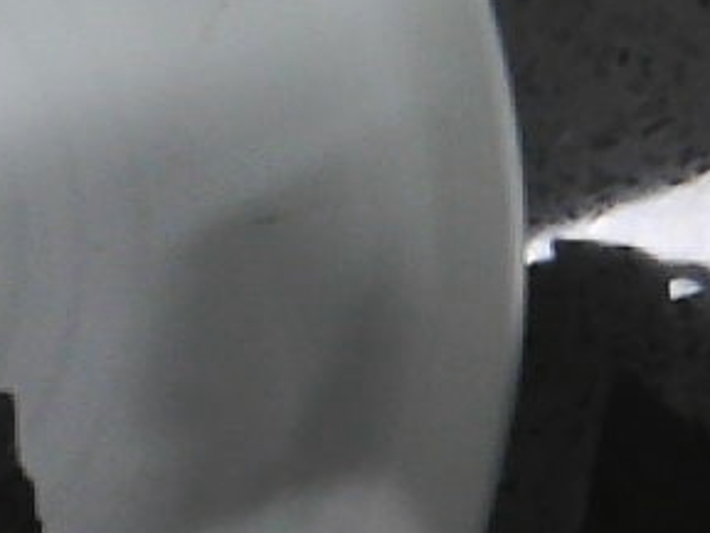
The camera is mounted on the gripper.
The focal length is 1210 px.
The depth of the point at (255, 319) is 13.7 centimeters.
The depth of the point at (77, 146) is 13.4 centimeters.
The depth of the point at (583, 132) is 13.3 centimeters.
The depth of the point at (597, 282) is 13.5 centimeters.
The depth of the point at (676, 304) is 13.5 centimeters.
